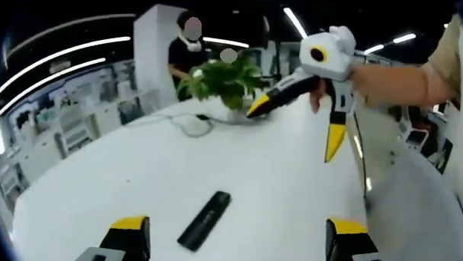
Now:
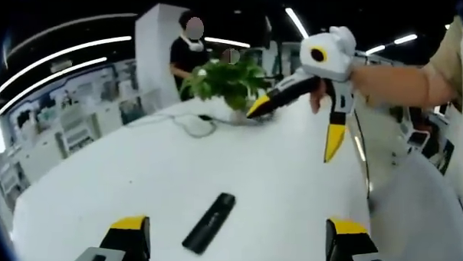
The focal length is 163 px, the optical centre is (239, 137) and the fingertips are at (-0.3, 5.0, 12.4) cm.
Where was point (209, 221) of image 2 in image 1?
[204, 219]
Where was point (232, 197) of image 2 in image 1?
[228, 195]
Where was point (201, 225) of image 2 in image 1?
[196, 222]
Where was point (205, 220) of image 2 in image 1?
[200, 218]
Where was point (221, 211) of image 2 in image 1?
[216, 209]
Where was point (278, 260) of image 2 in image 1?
[274, 259]
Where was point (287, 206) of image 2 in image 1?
[284, 205]
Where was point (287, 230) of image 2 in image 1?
[283, 229]
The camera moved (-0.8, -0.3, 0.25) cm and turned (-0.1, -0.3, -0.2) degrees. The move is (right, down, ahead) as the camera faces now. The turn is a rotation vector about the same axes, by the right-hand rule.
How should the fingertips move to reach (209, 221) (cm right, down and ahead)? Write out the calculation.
Match in image 1: (204, 219)
Lens distortion: too large to triangulate
Depth ≈ 27.2 cm
Right of the camera ≈ -5.6 cm
Down from the camera ≈ 15.7 cm
Offset = (right, down, depth) - fingertips = (-5.6, 15.7, 27.2) - (-0.3, 5.0, 12.4) = (-5.3, 10.7, 14.8) cm
Between the fingers? no
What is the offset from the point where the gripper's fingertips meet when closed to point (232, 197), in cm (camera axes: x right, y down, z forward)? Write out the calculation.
Match in image 1: (228, 195)
Lens distortion: small
Corrected for the turn = (228, 195) rotated by (0.1, 0.3, 0.2) degrees = (229, 195)
Shift in x = 229 - 232 = -3 px, too small to triangulate
Depth ≈ 33.0 cm
Right of the camera ≈ -1.4 cm
Down from the camera ≈ 12.8 cm
Offset = (right, down, depth) - fingertips = (-1.4, 12.8, 33.0) - (-0.3, 5.0, 12.4) = (-1.1, 7.8, 20.6) cm
Between the fingers? no
